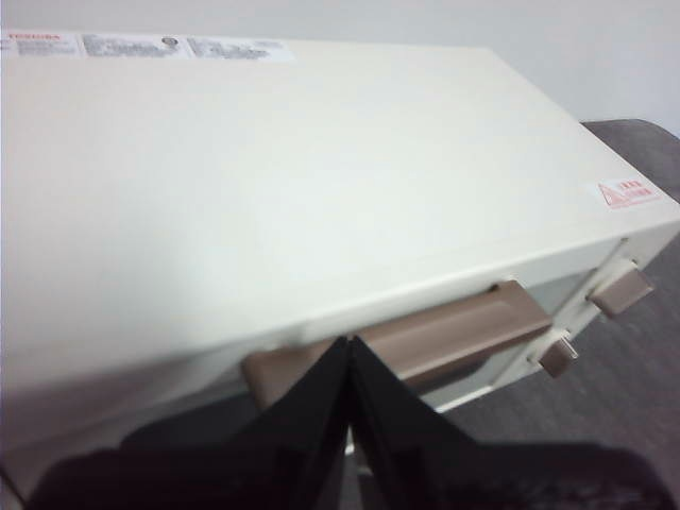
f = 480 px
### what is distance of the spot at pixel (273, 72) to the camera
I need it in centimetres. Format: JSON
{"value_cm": 27.6}

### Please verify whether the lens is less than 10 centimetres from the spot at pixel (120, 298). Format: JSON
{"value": false}

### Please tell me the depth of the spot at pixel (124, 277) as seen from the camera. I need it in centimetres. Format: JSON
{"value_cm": 15.8}

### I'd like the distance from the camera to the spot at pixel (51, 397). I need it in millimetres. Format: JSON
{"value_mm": 134}

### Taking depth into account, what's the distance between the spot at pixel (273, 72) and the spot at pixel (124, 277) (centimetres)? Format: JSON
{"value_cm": 16.5}

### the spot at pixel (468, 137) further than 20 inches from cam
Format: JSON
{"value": false}

